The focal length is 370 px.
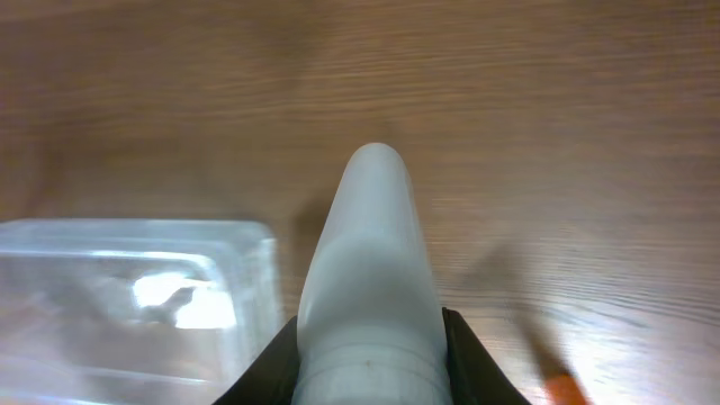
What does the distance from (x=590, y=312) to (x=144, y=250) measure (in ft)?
1.09

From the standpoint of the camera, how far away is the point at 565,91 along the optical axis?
0.25 meters

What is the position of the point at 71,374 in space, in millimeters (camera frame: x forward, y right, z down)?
(425, -336, 203)

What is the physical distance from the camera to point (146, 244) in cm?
25.3

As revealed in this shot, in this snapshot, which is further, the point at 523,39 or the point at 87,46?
the point at 87,46

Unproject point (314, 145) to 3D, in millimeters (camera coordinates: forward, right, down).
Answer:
(297, -34, -45)

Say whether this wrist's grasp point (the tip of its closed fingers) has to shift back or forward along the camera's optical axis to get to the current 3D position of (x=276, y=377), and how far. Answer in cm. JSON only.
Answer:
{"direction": "back", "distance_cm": 3.1}

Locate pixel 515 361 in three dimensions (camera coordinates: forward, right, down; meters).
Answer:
(0.306, 0.134, 0.136)

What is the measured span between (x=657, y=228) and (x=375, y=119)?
0.721 feet

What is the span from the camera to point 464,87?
264 mm

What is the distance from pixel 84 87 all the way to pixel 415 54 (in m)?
0.29

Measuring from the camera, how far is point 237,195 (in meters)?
0.32

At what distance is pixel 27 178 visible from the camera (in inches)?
14.41

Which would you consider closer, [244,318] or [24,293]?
[244,318]

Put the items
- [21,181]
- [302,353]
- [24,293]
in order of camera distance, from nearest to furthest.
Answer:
1. [302,353]
2. [21,181]
3. [24,293]

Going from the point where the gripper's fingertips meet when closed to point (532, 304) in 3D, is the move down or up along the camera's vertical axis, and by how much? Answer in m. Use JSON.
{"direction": "down", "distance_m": 0.048}

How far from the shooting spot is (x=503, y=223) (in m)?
0.28

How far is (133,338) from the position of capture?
0.39m

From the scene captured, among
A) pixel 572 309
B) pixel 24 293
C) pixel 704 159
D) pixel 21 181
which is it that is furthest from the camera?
pixel 24 293

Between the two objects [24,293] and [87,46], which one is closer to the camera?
[87,46]

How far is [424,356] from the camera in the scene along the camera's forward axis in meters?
0.07

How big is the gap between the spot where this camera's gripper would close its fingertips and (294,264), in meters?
0.24

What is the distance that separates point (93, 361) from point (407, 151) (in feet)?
1.40

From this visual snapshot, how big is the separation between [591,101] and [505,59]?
65mm

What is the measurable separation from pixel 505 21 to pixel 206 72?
0.764 ft

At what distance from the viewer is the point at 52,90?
0.34 meters

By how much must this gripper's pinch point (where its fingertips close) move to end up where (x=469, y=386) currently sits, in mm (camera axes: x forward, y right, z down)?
(-33, 19, -3)
